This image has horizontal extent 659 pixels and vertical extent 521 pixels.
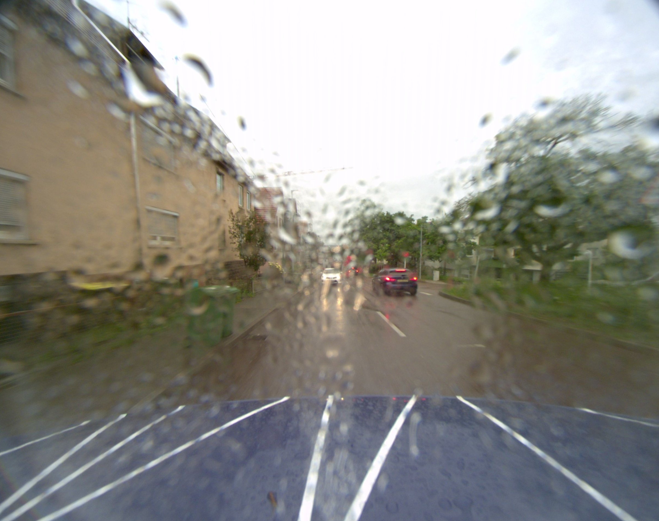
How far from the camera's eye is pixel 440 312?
27.5 feet

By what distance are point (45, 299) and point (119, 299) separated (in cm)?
279

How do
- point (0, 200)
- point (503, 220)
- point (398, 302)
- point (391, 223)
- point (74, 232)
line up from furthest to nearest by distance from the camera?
1. point (391, 223)
2. point (398, 302)
3. point (503, 220)
4. point (74, 232)
5. point (0, 200)

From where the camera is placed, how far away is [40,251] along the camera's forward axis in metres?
5.26

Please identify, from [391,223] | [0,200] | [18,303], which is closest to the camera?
[18,303]

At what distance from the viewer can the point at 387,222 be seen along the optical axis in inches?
1794

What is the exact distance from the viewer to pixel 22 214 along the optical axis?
198 inches

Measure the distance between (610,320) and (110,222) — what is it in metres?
12.3

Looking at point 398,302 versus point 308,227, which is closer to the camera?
point 398,302

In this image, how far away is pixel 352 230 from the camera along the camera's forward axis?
147ft

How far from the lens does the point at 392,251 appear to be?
42.7 m

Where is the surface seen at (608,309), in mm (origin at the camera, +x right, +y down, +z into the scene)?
(6568, 1165, 5741)

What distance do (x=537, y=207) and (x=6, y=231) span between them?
1285cm

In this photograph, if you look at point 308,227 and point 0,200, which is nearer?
point 0,200

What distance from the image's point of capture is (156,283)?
8030 millimetres

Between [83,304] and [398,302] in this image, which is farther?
[398,302]

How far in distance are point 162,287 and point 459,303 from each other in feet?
35.2

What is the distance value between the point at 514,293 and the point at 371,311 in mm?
6157

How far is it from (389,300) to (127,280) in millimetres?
9698

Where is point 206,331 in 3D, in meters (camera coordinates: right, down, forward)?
(-2.19, 1.27, 4.42)

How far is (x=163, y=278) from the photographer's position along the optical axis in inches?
360

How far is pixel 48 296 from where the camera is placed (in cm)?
372

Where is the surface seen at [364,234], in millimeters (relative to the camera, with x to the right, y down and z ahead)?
(6414, -4547, 44814)
